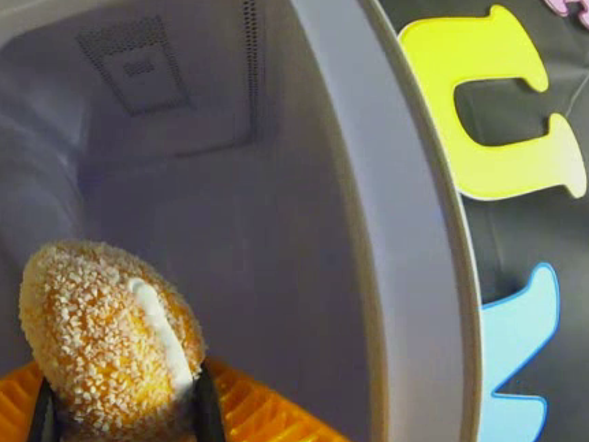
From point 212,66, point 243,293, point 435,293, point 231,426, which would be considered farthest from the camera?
point 243,293

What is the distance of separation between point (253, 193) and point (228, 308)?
11.8 cm

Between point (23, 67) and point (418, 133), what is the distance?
0.650 feet

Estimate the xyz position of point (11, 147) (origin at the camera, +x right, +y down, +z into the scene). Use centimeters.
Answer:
(-16.4, -4.9, 21.4)

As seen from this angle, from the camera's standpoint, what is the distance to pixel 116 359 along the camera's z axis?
10.8cm

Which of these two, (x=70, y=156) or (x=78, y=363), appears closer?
(x=78, y=363)

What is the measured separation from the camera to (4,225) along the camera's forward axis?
0.655 feet

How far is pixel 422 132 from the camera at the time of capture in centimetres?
13.9

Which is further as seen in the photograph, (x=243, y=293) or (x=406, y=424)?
(x=243, y=293)

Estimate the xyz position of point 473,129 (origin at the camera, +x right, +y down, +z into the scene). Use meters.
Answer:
(0.254, -0.126, 0.551)

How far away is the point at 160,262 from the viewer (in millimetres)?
380

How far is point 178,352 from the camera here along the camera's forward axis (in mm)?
120

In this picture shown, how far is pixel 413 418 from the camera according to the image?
123mm

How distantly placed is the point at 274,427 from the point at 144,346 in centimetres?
4.5

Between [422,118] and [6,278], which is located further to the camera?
[6,278]

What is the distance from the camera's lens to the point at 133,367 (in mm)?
110

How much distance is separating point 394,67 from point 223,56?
13.4 centimetres

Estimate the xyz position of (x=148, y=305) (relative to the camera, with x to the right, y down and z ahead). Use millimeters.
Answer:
(-41, 28, 119)

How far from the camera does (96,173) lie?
365mm

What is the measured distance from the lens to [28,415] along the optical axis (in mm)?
88

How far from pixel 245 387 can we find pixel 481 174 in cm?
51.2

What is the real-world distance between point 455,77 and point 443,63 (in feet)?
0.088

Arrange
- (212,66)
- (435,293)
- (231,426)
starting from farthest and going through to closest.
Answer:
(212,66), (435,293), (231,426)
